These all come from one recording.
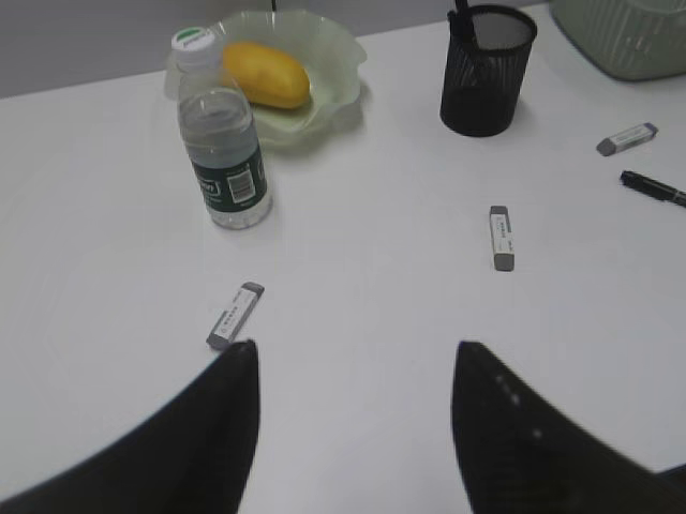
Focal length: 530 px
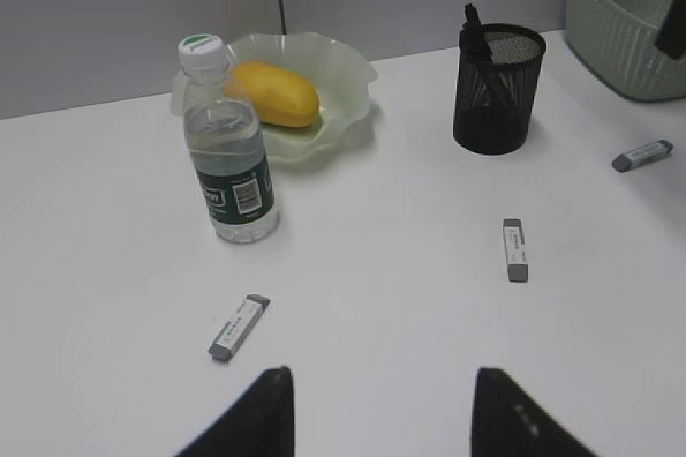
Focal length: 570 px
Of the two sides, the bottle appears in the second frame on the left.
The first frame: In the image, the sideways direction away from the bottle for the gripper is right.
